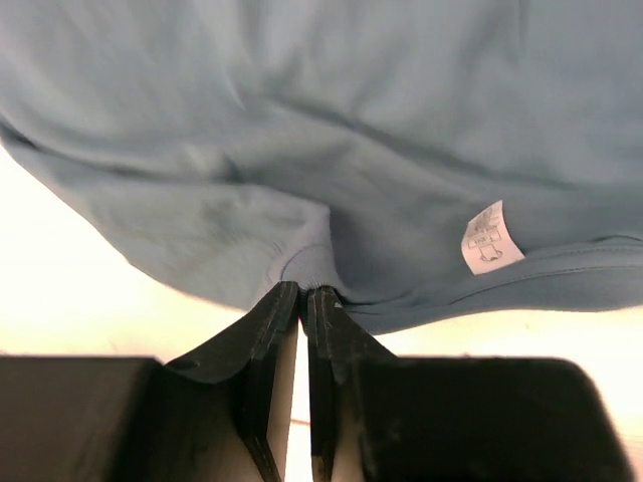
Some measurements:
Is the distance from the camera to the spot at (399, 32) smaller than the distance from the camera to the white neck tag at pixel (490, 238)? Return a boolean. True
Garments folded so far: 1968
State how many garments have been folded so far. 1968 garments
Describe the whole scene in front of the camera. A piece of grey-blue fabric with soft folds is spread over a pale surface. A small white label with printed symbols sticks up near its hemmed edge on the right. Two black gripper fingers reach in from the bottom, meeting at a bunched-up part of the cloth.
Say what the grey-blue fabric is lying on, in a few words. A pale, light-coloured surface.
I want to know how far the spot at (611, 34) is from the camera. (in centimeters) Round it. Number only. 17
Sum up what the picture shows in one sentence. A black two-fingered gripper is at the edge of a grey-blue piece of cloth with a white label, laid on a pale surface.
